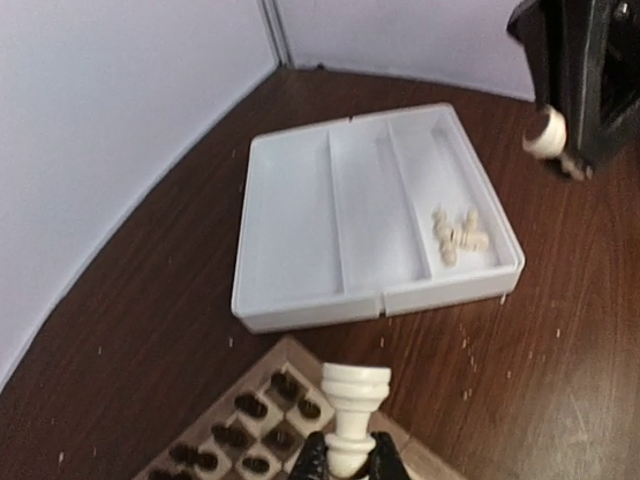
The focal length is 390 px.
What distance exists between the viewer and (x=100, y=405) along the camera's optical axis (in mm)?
358

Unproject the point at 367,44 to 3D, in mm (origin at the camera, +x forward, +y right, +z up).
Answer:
(681, 87, 377)

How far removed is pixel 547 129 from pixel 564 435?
0.905ft

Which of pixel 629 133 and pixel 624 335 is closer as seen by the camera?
pixel 629 133

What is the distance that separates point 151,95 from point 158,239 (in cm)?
24.3

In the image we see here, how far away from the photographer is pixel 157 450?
0.317 metres

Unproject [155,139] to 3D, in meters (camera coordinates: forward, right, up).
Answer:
(0.589, -0.273, 0.166)

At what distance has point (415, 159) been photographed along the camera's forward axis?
18.84 inches

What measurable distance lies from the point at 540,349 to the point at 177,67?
64.9 centimetres

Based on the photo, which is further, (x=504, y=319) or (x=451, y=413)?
(x=504, y=319)

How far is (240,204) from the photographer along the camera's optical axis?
0.501 m

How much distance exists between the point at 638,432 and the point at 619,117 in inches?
11.56

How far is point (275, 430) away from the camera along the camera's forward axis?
11.36 inches

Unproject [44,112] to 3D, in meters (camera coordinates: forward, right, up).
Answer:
(0.413, -0.370, 0.170)

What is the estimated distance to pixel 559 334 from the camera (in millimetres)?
304

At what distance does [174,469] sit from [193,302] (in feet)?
0.615

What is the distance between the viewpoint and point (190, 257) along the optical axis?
0.462 meters

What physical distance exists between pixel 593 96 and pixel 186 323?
408 millimetres

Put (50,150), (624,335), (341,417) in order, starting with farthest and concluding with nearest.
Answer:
(50,150) → (624,335) → (341,417)

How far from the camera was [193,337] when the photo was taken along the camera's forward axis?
0.390 meters

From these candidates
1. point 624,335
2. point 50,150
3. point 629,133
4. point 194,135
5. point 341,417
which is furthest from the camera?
point 194,135

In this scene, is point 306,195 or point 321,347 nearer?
point 321,347

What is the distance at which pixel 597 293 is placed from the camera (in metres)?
0.316
